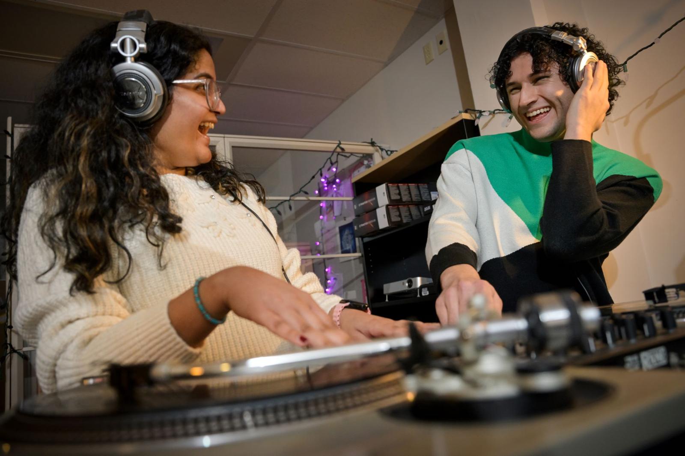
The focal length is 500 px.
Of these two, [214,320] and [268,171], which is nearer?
[214,320]

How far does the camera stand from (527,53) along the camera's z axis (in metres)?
1.28

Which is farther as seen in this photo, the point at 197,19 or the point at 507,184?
the point at 197,19

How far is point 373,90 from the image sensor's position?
3.53 meters

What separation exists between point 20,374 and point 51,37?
172cm

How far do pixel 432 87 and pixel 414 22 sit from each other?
379 mm

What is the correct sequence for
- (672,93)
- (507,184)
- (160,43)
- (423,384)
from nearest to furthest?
(423,384), (160,43), (507,184), (672,93)

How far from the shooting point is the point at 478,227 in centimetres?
128

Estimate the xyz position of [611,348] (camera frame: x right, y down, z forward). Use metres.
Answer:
(0.23, 0.10, 0.42)

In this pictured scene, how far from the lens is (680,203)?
1625mm

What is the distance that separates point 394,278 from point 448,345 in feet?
8.01

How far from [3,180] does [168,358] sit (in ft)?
14.7

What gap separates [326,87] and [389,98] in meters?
0.49

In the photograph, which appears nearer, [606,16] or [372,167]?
[606,16]

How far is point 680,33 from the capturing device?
1623 mm

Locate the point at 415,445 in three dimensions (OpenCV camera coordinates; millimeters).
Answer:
(34, 102, 236)

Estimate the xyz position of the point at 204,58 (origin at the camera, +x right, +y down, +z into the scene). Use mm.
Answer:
(-292, -360, 1070)

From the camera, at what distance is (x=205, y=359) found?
0.83 m

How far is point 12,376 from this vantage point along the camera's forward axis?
229 centimetres

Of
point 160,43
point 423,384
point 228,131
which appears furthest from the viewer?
point 228,131

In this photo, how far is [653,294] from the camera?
2.30 feet

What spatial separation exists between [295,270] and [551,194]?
0.57m

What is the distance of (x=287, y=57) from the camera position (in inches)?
123
